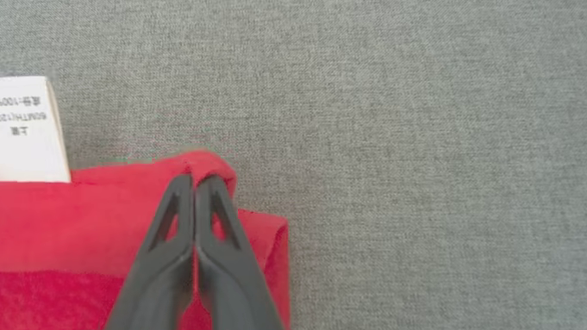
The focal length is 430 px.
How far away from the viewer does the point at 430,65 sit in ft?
0.579

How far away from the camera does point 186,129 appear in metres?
0.161

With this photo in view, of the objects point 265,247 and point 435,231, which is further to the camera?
point 435,231

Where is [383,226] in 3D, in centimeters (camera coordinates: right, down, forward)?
(3.0, 2.1, 15.6)

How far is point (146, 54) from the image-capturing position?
0.563ft

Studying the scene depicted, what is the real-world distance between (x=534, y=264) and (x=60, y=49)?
0.653ft

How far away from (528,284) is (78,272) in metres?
0.149

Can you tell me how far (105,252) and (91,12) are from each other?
0.374 ft

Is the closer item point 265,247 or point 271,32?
point 265,247

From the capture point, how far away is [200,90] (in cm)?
16.7

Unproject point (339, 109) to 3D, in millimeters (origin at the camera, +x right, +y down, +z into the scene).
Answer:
(17, -21, 167)

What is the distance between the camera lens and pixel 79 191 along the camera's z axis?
0.129m

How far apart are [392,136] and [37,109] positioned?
121 millimetres

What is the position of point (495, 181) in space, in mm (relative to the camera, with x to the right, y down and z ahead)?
(69, 5, 164)

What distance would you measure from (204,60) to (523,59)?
0.125 metres

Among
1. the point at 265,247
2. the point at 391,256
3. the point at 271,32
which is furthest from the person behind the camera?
the point at 271,32

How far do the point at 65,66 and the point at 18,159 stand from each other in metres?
0.068

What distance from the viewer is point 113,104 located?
6.41 inches

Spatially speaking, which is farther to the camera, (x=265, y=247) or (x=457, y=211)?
(x=457, y=211)

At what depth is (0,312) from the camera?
134 millimetres

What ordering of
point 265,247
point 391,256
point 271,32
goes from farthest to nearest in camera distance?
point 271,32
point 391,256
point 265,247

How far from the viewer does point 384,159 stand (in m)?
0.163

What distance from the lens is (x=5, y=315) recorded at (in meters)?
0.134
